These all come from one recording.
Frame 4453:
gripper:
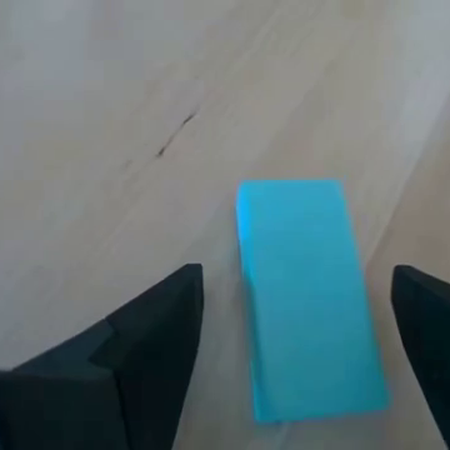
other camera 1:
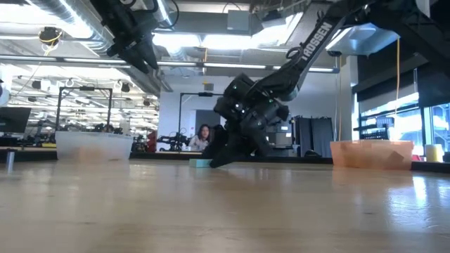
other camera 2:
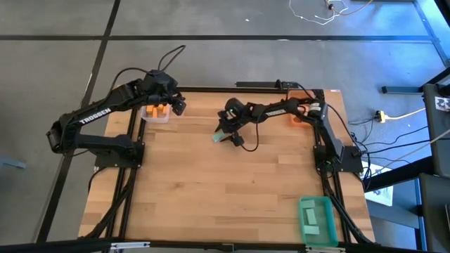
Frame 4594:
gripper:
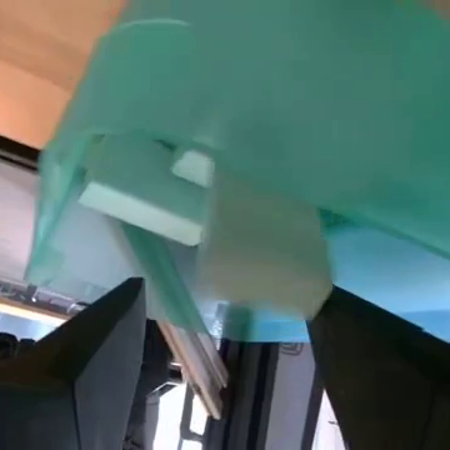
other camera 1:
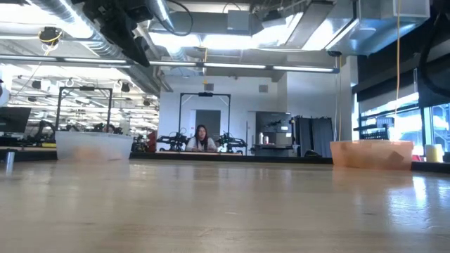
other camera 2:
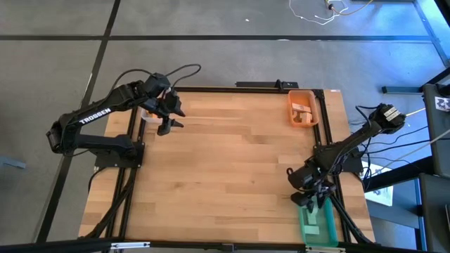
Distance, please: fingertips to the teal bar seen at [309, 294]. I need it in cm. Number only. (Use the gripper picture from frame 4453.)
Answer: 0.6
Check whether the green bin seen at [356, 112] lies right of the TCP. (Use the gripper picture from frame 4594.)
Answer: yes
